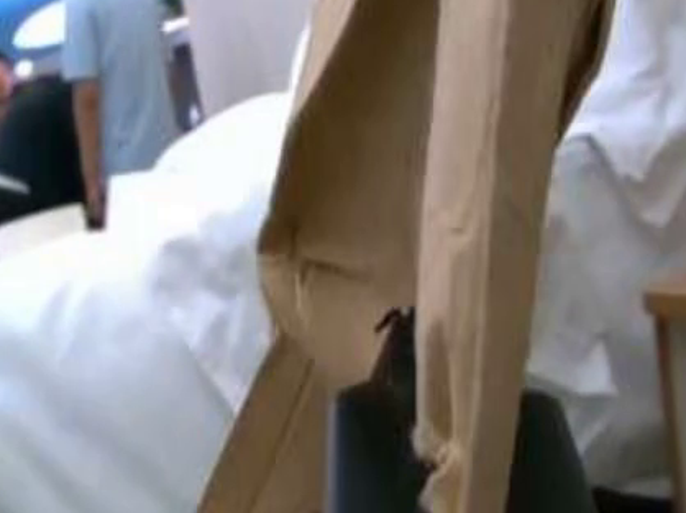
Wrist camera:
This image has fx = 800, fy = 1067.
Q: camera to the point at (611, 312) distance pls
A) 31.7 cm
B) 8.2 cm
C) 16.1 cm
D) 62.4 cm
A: D
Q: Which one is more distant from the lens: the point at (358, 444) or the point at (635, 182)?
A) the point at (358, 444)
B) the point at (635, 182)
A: B
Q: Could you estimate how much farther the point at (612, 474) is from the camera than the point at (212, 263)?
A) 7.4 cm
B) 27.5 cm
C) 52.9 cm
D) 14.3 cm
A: D
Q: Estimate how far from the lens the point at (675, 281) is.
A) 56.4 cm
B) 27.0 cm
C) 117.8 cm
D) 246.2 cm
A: A
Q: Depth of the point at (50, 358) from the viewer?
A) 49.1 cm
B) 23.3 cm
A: A
